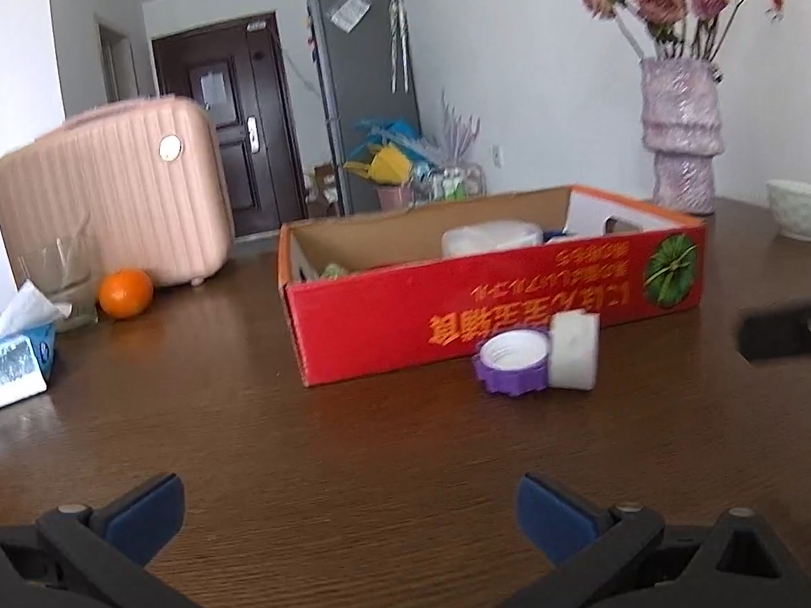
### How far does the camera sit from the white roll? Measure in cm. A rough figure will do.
27 cm

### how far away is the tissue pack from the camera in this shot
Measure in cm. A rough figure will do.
38 cm

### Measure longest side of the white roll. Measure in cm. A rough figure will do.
4 cm

